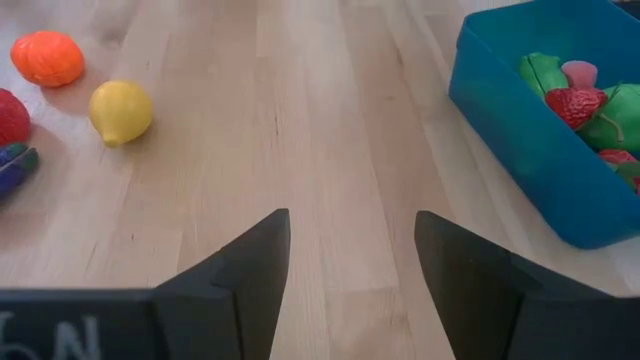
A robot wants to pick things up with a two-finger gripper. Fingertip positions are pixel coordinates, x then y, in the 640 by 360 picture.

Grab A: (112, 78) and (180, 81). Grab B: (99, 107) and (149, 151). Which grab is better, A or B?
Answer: B

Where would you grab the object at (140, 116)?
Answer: [[89, 153], [167, 101]]

